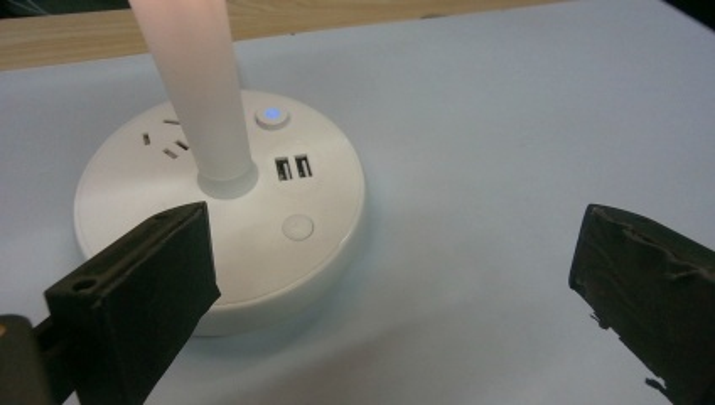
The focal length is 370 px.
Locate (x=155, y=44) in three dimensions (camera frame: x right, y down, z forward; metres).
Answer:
(-0.054, -0.042, 0.097)

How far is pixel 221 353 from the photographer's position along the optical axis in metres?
0.142

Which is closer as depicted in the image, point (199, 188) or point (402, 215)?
point (199, 188)

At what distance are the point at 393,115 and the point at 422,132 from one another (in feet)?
0.071

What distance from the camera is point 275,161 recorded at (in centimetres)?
16.1

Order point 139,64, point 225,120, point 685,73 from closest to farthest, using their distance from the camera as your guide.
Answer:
point 225,120, point 139,64, point 685,73

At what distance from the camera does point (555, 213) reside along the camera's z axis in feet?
0.660

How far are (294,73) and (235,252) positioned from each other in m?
0.151

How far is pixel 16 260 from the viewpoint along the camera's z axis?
0.153m

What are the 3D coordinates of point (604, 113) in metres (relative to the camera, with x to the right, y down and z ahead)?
(0.176, -0.063, 0.258)

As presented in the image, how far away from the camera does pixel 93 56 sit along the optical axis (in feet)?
0.857

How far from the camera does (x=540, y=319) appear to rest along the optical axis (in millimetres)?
165

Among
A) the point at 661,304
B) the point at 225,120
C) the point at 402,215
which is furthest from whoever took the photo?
the point at 402,215

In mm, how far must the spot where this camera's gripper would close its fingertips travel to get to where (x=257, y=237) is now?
55

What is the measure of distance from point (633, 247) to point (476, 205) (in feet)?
0.422

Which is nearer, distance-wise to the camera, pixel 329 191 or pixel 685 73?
pixel 329 191

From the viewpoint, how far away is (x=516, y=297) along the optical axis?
0.556ft

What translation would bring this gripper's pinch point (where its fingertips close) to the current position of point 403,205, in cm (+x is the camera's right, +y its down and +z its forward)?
(1.5, -0.6, 7.9)

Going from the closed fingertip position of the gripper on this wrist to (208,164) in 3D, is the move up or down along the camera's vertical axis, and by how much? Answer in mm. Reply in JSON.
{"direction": "up", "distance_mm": 22}

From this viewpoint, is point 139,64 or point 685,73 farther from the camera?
point 685,73

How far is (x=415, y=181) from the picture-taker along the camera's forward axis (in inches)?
7.98

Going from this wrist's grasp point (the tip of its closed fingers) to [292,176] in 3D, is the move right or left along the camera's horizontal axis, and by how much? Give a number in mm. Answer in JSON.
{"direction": "left", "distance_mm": 38}

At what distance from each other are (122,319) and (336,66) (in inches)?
8.90

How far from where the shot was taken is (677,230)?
0.670 feet

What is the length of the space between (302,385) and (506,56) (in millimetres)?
274

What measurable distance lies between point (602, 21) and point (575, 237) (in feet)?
0.868

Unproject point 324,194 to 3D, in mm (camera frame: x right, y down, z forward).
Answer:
(-14, -3, 155)
